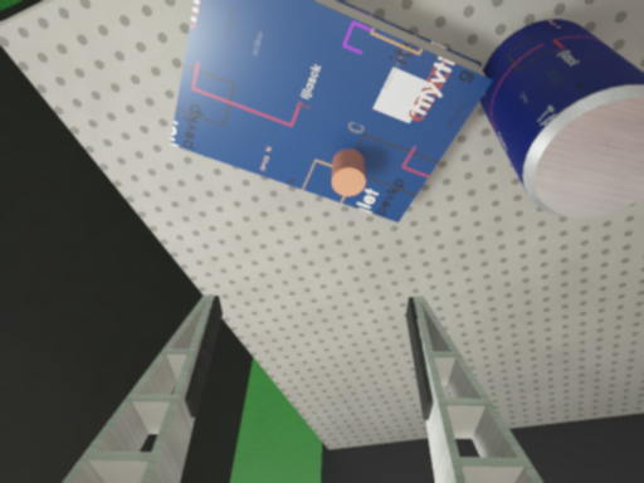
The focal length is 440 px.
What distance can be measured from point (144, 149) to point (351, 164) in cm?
17.0

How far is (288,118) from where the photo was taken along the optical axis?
29.1 cm

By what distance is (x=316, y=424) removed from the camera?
0.639 meters

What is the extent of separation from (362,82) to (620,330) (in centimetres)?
40.1

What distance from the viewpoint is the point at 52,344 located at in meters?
0.479

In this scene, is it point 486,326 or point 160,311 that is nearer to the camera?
point 486,326

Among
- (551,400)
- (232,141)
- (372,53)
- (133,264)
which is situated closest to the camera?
(372,53)

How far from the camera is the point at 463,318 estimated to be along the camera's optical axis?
0.466 m

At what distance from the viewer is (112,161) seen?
0.354 meters

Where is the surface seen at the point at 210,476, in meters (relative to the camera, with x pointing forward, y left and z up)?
(0.683, 0.174, -0.366)

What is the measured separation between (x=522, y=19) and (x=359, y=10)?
0.333 ft

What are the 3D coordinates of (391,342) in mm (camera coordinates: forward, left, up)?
(499, -80, -115)

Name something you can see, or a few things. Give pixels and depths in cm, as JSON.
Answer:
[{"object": "cap", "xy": [349, 172], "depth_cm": 28.8}, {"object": "can", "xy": [567, 118], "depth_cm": 19.9}, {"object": "book", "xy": [321, 97], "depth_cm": 28.0}]

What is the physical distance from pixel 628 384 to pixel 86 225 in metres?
0.705

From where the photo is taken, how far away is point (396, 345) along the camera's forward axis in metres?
0.502

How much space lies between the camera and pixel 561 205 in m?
0.230

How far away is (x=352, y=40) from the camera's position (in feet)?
0.842
